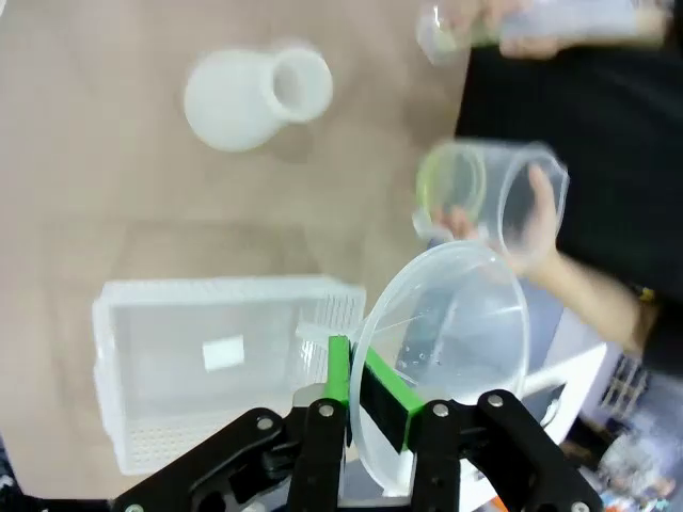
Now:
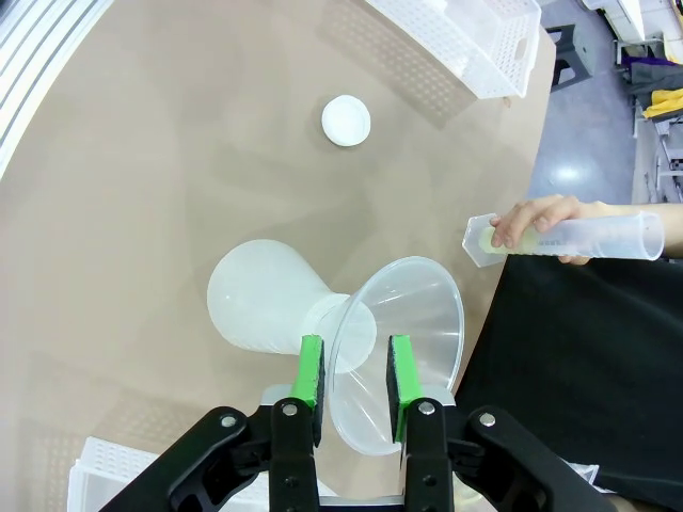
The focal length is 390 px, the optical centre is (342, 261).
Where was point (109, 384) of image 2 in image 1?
[115, 223]
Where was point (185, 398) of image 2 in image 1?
[185, 216]
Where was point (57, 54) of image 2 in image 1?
out of view
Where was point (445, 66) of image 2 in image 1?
out of view
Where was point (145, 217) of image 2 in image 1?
[116, 65]
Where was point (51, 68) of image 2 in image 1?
out of view
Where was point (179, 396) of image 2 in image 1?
[180, 215]
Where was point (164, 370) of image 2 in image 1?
[162, 194]
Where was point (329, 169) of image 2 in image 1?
out of view
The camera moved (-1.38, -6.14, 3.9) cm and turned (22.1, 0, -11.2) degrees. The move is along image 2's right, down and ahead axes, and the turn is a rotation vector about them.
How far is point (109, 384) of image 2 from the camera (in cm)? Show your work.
In image 1: (115, 223)
Lens distortion: too large to triangulate
Depth ≈ 29.8 cm
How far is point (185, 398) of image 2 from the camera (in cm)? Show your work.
In image 1: (185, 216)
Lens distortion: too large to triangulate
Depth ≈ 33.4 cm
